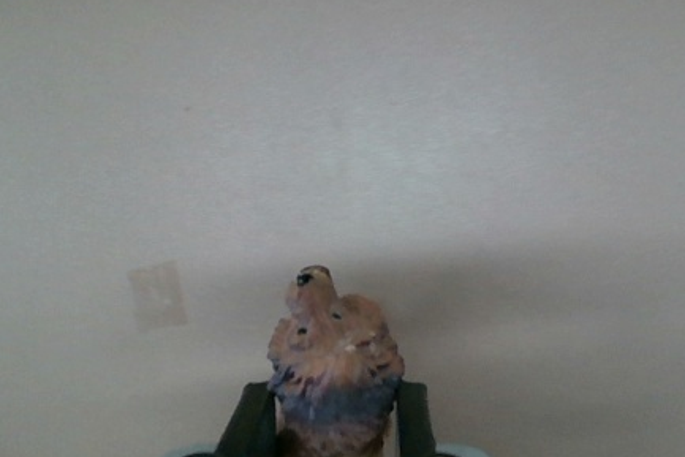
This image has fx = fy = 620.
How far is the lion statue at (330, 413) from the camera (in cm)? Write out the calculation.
Real span ~ 2.7 cm
Edges: (277, 413), (391, 413)
Apparent span = 391 - 277 = 114 px
Depth = focal length * real span / apparent span = 620 * 2.7 / 114 = 14.7 cm
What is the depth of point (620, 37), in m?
0.273
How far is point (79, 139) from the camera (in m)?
0.278
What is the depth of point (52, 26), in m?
0.279
